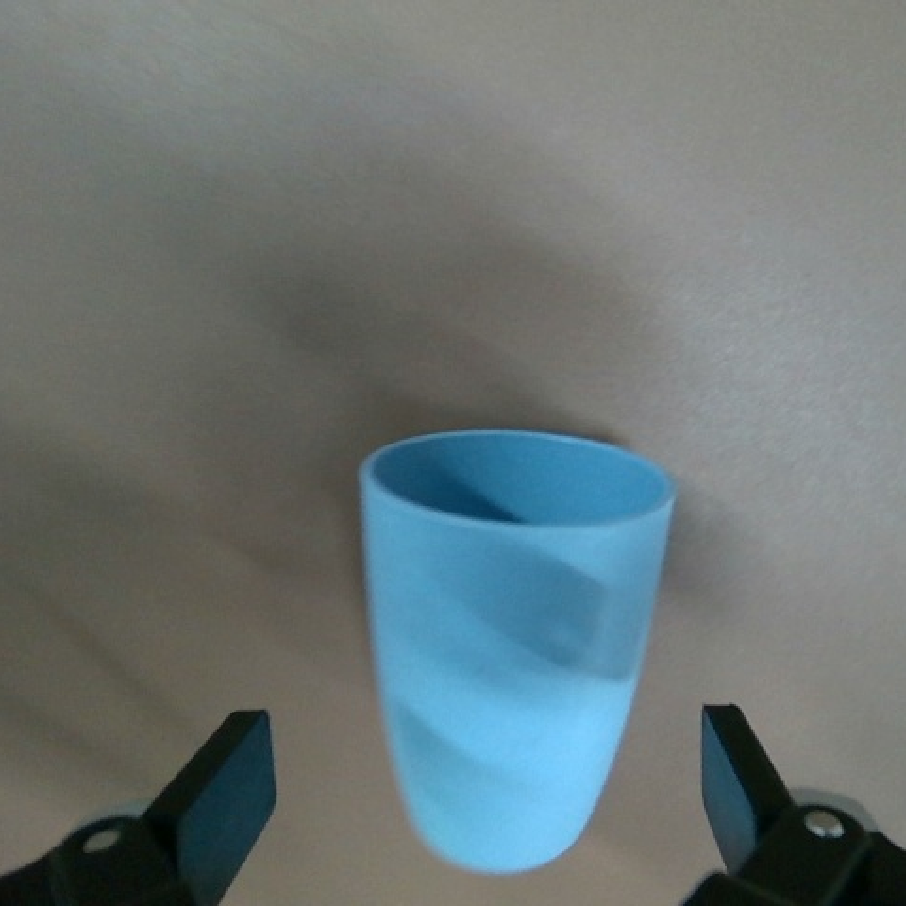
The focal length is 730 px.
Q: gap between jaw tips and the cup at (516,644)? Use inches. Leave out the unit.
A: 1.0
